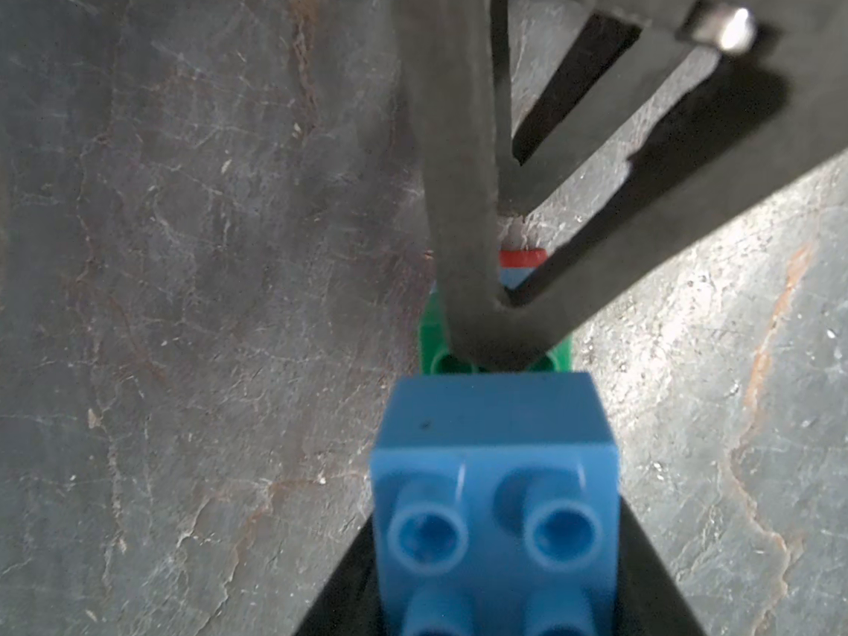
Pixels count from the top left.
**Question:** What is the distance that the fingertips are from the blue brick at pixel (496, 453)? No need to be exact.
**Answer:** Looks like 3 cm.

